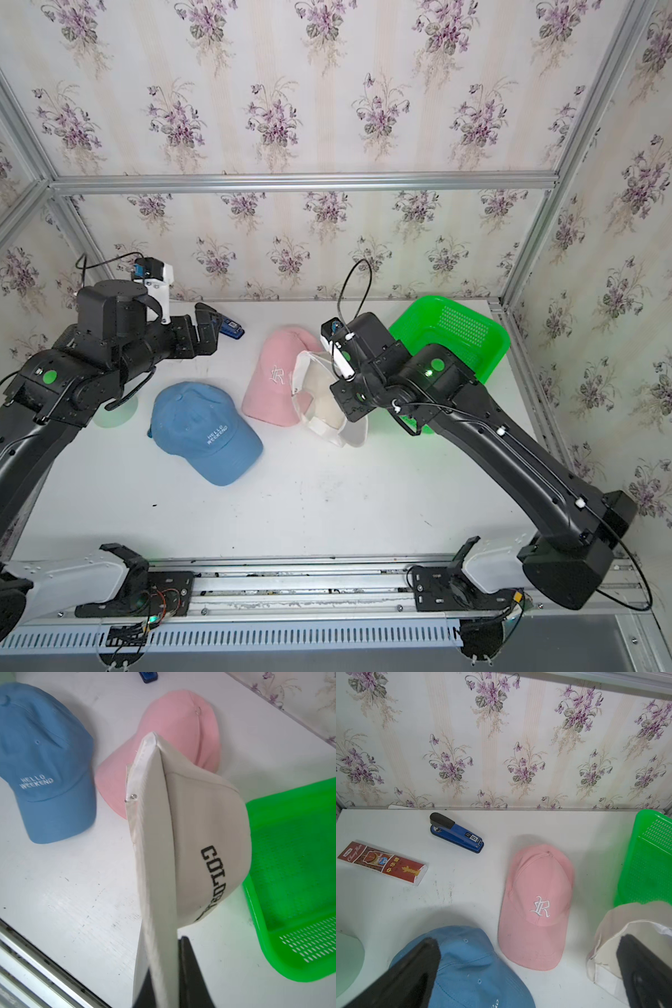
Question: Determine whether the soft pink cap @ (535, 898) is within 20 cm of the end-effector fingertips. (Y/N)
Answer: N.

